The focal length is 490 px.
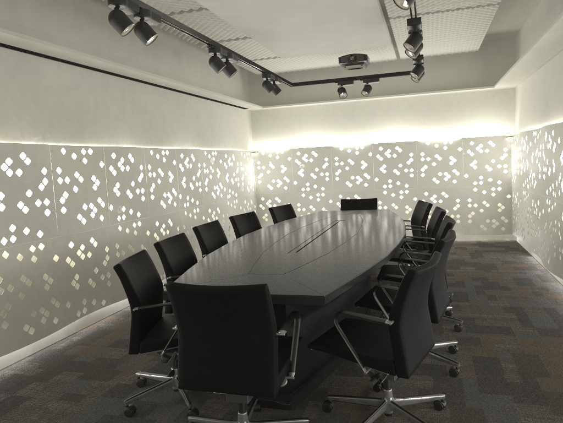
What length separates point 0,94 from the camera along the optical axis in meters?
3.11

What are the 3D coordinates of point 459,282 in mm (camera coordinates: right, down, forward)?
(1668, 665, 4557)

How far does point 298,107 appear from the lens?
7.25 metres

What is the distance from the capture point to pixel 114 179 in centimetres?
410

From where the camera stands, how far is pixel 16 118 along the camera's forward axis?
10.6ft

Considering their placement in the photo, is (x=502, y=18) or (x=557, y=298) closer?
(x=557, y=298)

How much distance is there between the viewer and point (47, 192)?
3386mm

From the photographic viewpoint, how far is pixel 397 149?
266 inches

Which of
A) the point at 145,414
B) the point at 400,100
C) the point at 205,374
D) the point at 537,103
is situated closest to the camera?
the point at 205,374

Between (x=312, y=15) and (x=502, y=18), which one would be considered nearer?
(x=312, y=15)

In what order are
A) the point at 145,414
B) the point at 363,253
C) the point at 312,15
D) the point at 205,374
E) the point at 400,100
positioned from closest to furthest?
the point at 205,374
the point at 145,414
the point at 363,253
the point at 312,15
the point at 400,100

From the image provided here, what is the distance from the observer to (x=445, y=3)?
4.22 metres

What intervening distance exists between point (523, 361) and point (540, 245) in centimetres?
246

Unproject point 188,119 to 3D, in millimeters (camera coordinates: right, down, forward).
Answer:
(-1053, -1040, 5540)

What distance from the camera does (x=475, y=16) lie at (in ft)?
15.3

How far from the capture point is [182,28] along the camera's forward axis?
10.1ft

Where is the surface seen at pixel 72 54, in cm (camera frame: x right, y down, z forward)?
(-145, -109, 338)

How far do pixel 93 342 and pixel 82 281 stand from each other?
1.64ft

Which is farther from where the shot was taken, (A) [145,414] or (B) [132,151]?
(B) [132,151]

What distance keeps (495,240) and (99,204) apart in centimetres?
518

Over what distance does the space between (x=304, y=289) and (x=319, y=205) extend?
16.9 ft

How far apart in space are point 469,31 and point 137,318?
4644 mm

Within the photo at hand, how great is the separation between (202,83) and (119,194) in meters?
2.20
